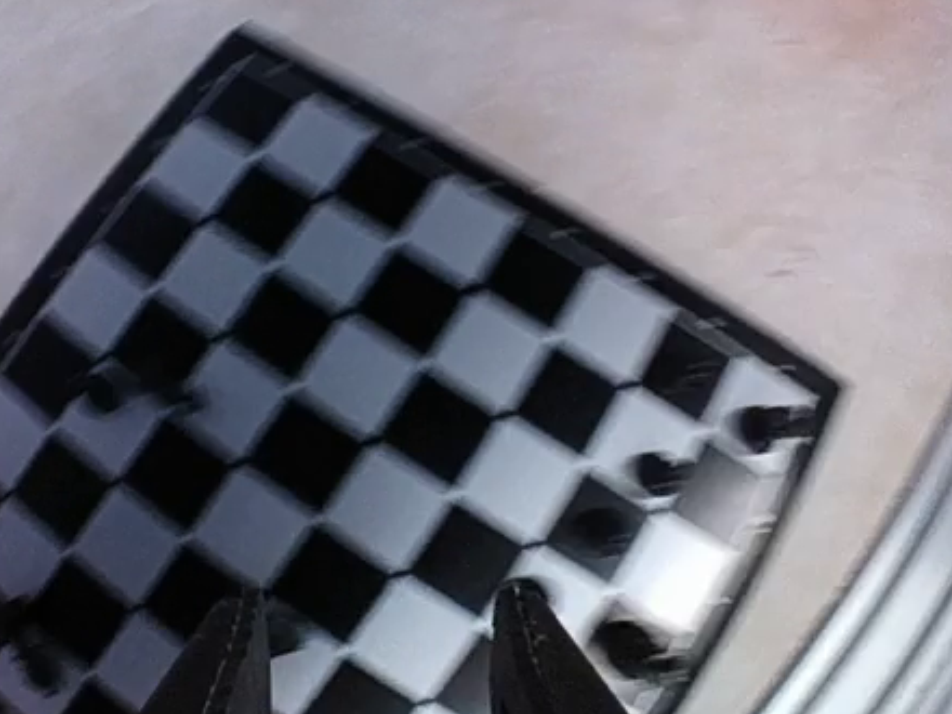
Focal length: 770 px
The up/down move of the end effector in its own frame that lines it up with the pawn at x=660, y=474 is 89 mm down.
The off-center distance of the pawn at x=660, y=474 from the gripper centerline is 100 mm right.
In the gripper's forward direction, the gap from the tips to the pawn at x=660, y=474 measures 121 mm.
